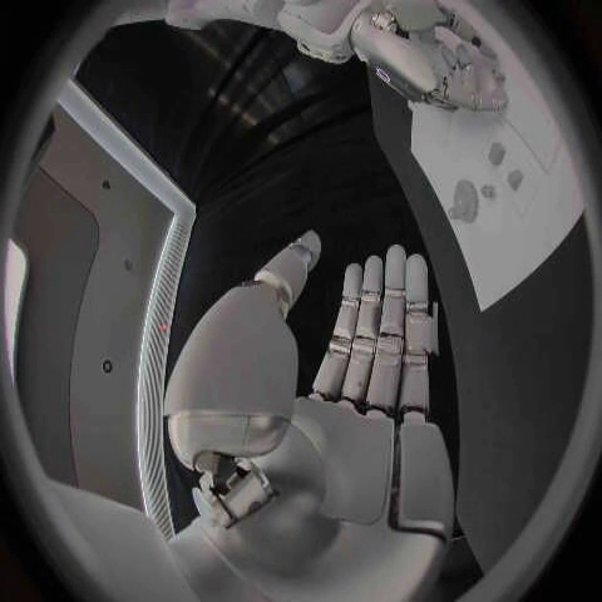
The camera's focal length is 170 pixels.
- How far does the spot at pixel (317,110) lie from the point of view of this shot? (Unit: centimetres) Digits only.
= 88.6
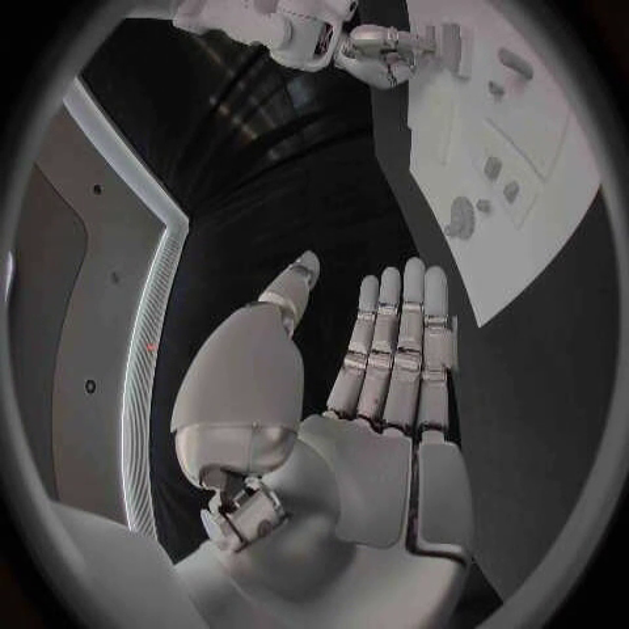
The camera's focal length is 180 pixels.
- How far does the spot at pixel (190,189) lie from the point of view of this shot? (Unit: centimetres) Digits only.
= 108.7
